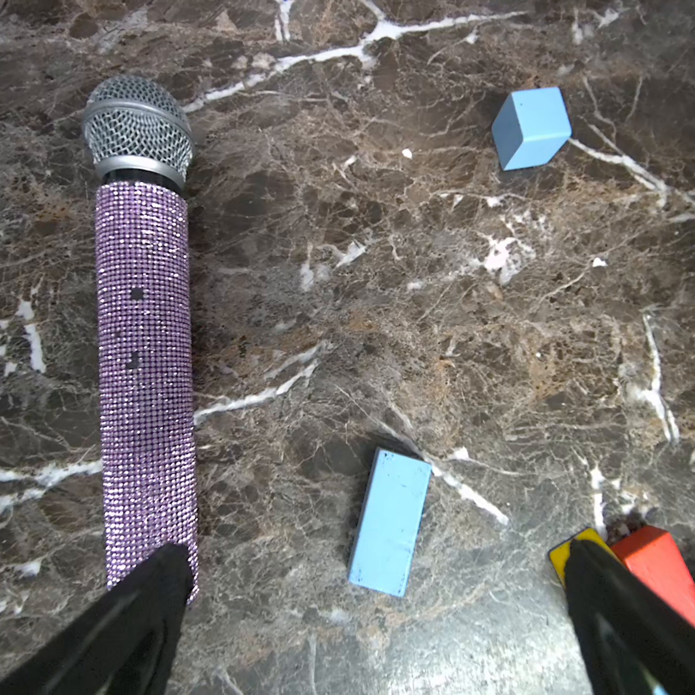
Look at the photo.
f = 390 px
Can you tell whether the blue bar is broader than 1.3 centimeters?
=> Yes
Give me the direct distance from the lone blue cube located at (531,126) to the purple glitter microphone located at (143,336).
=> Approximately 22.8 centimeters
